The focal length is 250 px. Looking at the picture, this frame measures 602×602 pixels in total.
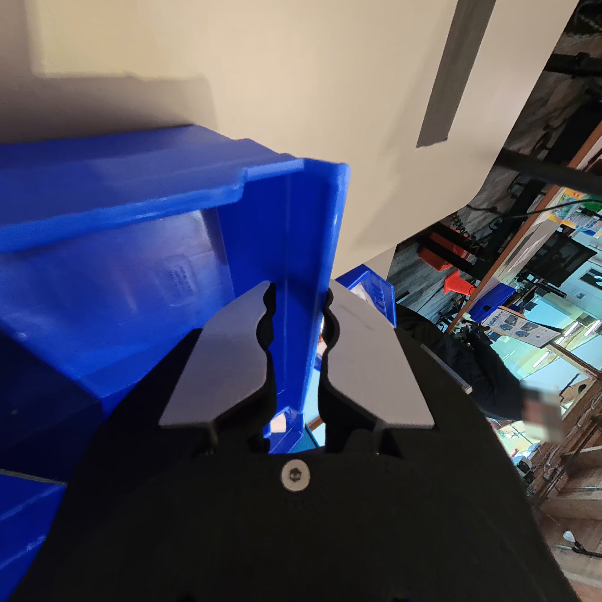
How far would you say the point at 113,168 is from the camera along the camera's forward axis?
76mm

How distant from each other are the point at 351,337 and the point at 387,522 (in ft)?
0.172

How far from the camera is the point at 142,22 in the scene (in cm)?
10.2

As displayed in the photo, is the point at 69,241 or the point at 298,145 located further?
the point at 298,145

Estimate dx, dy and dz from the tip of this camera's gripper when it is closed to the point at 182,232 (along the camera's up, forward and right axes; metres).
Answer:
(0.035, 0.014, -0.074)

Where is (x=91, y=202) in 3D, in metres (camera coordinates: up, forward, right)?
(0.022, 0.056, -0.047)

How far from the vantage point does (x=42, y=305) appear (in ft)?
0.453

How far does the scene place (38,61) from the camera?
0.307 feet

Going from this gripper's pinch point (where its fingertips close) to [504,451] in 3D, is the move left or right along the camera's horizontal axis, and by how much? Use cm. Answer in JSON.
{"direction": "right", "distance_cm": 4.7}

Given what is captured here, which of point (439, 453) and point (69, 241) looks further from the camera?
point (69, 241)

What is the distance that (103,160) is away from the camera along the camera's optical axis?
0.271ft

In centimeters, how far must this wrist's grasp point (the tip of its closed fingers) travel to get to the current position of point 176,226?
8.5

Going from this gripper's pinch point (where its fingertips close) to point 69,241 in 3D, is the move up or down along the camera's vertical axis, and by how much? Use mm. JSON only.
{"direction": "up", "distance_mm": 21}

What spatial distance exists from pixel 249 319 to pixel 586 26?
82.05 inches

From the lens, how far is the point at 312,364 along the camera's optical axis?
171 mm

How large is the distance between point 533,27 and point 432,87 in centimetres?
12.7

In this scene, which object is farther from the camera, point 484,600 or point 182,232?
point 182,232

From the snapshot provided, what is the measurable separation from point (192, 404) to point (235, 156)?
83mm

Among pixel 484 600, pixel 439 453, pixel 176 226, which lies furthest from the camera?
pixel 176 226

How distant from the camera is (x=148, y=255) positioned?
15.6 centimetres

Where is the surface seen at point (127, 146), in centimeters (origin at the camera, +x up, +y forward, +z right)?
(6.0, 9.8, -6.7)

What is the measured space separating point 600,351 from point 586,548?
332.3cm

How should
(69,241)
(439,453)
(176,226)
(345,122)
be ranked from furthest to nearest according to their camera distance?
(345,122)
(176,226)
(69,241)
(439,453)

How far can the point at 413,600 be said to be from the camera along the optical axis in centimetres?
3.6

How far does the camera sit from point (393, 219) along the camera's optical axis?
30.2cm

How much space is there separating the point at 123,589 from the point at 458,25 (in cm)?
31.7

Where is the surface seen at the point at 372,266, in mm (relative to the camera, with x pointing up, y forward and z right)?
(77, 573, 161)
